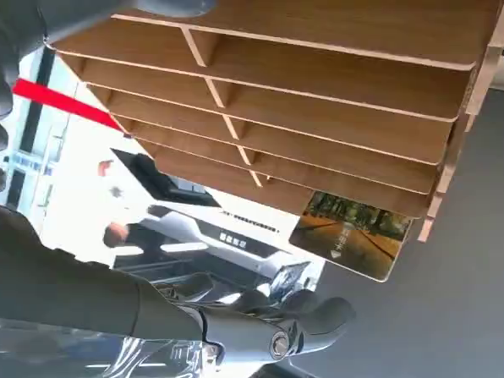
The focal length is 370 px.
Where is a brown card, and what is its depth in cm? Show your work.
Location: (353, 232)
Edge pixels: (304, 212), (398, 251)
Span in pixels = √((398 - 304)² + (251 - 212)²) = 102 px
Actual span ≈ 5.3 cm
Depth = focal length · actual span / span in pixels = 370 · 5.3 / 102 = 19.2 cm
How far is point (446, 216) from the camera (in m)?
0.265
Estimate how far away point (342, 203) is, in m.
0.201
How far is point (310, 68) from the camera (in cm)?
13.8
